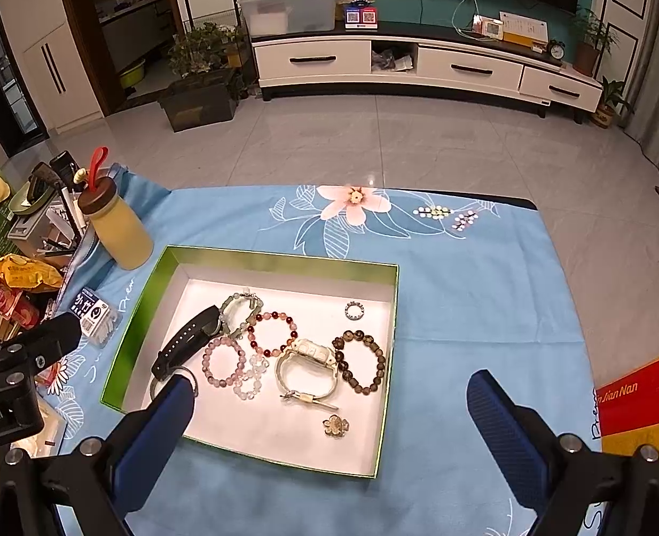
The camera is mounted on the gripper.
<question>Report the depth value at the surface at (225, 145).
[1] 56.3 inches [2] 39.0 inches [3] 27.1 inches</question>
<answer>1</answer>
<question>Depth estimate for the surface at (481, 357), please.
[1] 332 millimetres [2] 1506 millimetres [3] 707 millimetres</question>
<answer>1</answer>
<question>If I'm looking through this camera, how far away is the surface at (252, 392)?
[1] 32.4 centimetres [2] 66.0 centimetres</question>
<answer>1</answer>
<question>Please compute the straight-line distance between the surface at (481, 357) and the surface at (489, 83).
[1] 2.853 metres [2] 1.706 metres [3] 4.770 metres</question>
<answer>2</answer>
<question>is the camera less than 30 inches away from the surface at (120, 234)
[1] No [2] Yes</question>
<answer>2</answer>
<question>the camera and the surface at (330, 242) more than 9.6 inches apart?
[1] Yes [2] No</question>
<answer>1</answer>
